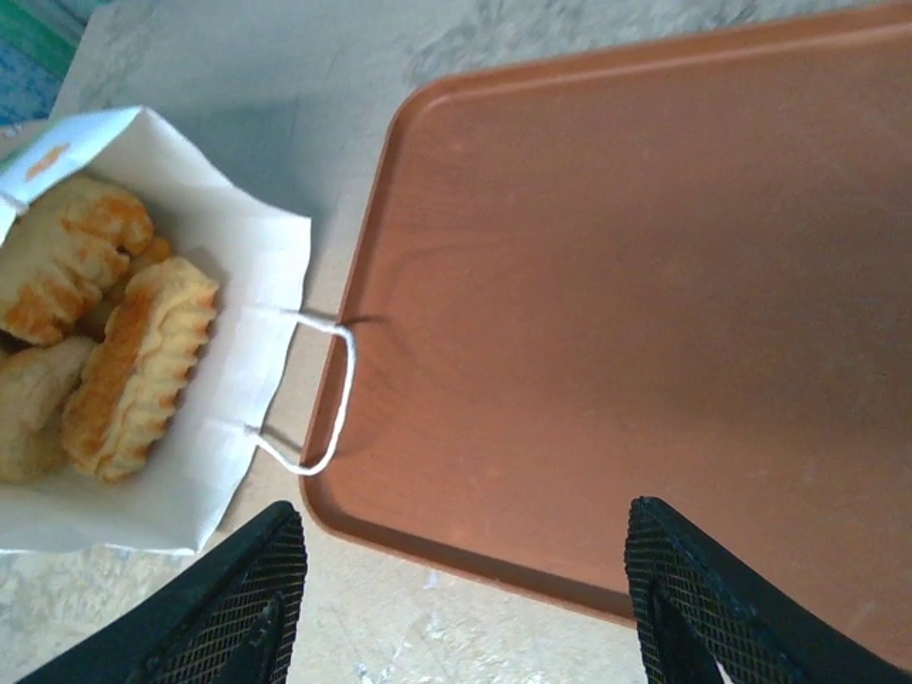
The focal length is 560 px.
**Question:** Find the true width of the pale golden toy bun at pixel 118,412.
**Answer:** 2.2 inches

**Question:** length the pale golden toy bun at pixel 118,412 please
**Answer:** 5.6 inches

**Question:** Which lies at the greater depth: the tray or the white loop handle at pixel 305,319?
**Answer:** The white loop handle

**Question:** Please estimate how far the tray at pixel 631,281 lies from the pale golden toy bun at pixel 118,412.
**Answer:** 11.8 inches

